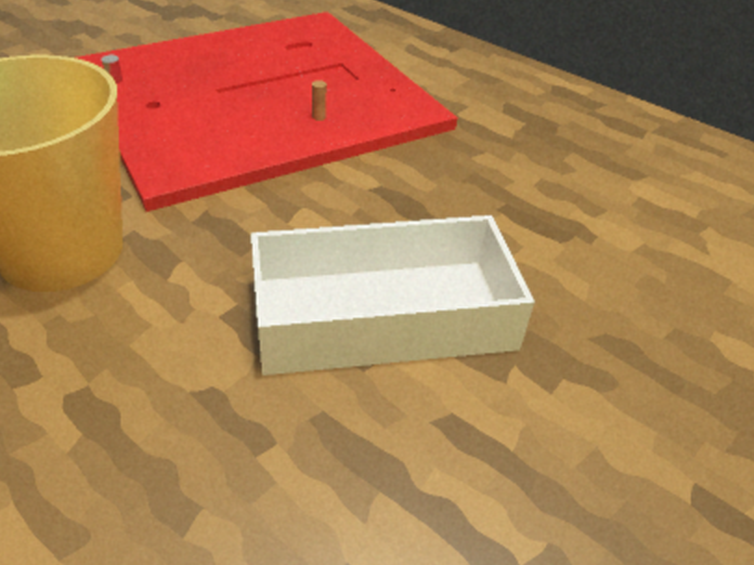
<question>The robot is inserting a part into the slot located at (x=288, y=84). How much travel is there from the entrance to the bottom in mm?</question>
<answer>3 millimetres.</answer>
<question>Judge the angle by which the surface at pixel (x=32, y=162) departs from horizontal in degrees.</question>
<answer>82 deg.</answer>
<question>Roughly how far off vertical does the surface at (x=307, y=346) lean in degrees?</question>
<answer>0 deg.</answer>
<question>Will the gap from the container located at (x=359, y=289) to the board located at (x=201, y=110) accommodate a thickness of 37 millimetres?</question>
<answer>Yes.</answer>
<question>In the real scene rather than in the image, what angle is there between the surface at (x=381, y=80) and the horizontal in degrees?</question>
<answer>0 deg.</answer>
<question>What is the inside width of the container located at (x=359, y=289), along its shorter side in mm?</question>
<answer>56 millimetres.</answer>
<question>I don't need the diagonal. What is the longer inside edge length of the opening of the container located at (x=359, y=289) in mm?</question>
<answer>115 millimetres.</answer>
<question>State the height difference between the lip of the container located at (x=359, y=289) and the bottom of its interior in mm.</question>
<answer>29 millimetres.</answer>
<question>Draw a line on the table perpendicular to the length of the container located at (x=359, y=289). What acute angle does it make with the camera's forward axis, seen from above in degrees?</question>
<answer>11 deg.</answer>
